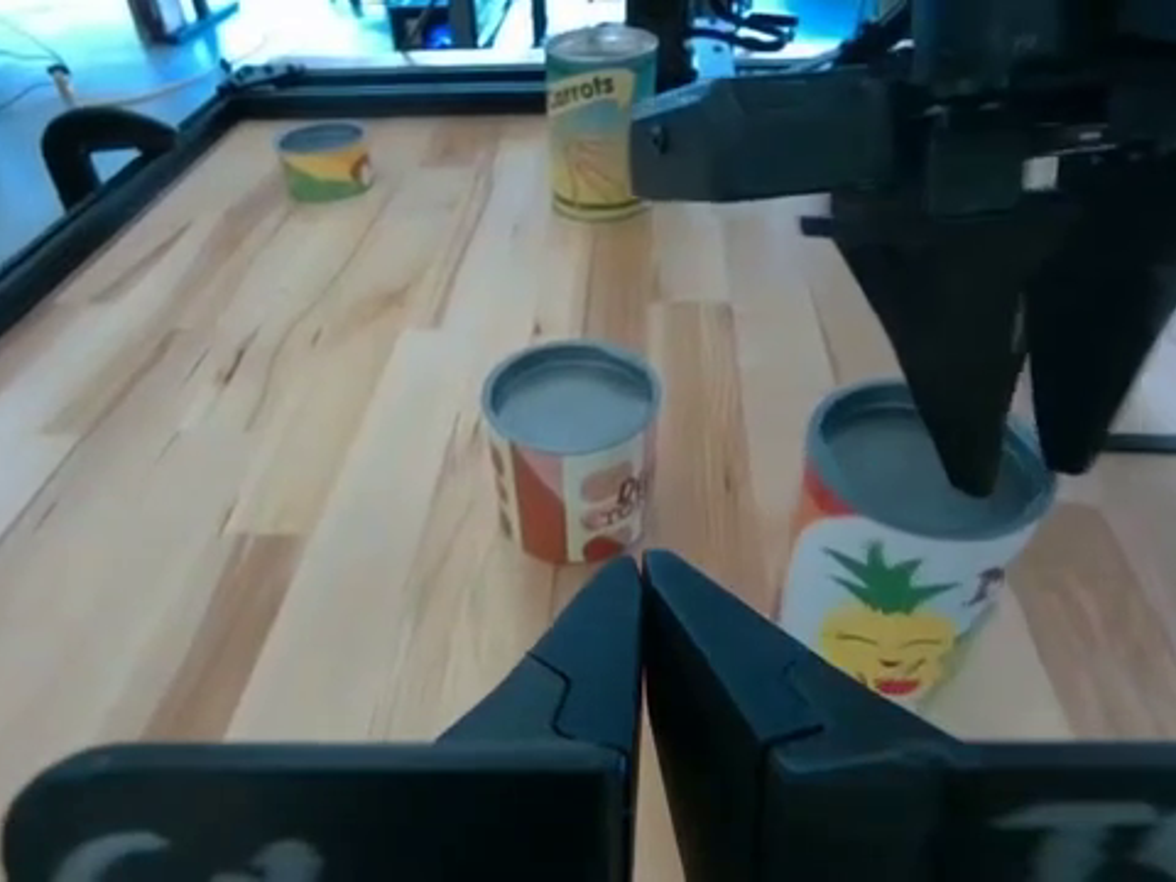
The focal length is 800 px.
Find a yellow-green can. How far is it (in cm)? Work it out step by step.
Location: (322, 148)
Edge pixels: (284, 170), (368, 153)
Span in pixels = sqrt((368 - 284)^2 + (170 - 153)^2) = 86 px
Physical span: about 5.8 cm
Depth = focal length * physical span / span in pixels = 800 * 5.8 / 86 = 54.0 cm
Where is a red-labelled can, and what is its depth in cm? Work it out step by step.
Location: (572, 393)
Edge pixels: (572, 341), (572, 562)
Span in pixels = 562 - 341 = 221 px
Physical span: about 8.3 cm
Depth = focal length * physical span / span in pixels = 800 * 8.3 / 221 = 30.0 cm
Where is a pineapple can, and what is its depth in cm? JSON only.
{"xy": [910, 547], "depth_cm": 18.8}
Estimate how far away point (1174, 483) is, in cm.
31.4
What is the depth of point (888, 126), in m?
0.141
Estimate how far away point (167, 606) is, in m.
0.291
